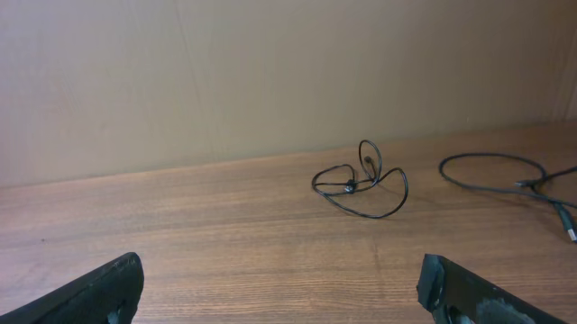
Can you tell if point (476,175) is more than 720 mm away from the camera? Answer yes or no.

No

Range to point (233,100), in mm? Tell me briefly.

Close to 607 mm.

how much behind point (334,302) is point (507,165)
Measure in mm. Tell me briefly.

174 mm farther.

